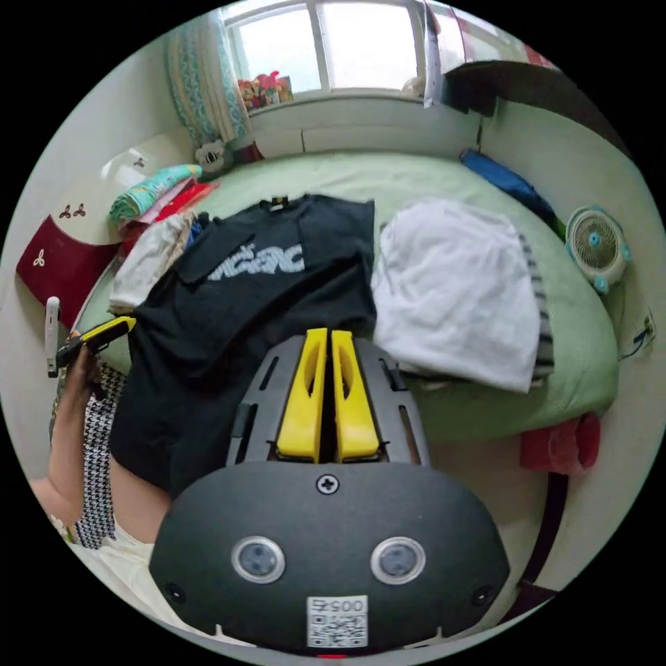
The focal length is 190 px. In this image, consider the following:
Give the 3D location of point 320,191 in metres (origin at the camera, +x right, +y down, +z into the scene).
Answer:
(-0.054, -0.504, 0.563)

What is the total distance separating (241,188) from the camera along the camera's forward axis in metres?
0.751

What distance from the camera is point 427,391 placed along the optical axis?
0.236 meters

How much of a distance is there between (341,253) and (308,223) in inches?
6.73

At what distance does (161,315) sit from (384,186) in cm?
78.6

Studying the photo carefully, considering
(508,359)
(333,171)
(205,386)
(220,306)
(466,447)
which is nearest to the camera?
(508,359)

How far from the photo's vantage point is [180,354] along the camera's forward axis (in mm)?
307

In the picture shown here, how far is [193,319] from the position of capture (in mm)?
339

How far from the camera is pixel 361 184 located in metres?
0.577

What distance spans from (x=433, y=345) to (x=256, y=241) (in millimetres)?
465

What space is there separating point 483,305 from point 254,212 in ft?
2.114

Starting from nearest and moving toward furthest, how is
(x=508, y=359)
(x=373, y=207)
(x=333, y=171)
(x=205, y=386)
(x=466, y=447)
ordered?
(x=508, y=359), (x=466, y=447), (x=205, y=386), (x=373, y=207), (x=333, y=171)

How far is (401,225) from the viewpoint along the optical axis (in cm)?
31.3

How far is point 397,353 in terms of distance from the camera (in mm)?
218

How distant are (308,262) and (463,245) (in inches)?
10.89

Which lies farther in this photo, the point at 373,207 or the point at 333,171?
the point at 333,171

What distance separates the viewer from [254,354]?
28.6 cm

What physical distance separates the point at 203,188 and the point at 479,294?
1462 mm

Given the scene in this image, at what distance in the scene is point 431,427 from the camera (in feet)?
0.784

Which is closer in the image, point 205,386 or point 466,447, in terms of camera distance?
point 466,447

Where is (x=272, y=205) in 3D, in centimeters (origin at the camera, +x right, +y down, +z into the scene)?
(-19.6, -40.7, 50.3)

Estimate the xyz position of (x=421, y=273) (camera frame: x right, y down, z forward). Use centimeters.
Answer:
(12.4, -9.1, 25.7)

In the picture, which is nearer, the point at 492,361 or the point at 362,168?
the point at 492,361
